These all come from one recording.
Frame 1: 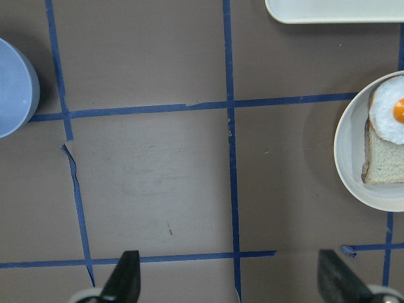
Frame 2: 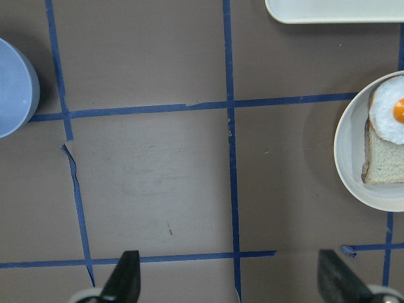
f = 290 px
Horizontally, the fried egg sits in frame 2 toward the right.
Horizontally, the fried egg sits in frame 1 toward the right.
